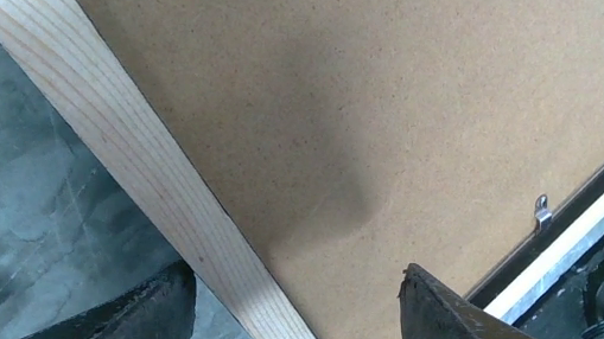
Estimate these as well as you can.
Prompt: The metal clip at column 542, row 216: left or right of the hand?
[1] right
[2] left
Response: 1

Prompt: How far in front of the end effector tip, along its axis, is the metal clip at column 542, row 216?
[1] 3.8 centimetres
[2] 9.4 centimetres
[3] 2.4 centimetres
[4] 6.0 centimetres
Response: 4

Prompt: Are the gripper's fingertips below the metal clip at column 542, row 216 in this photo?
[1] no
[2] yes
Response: 2

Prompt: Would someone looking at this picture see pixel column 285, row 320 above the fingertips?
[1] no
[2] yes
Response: 1

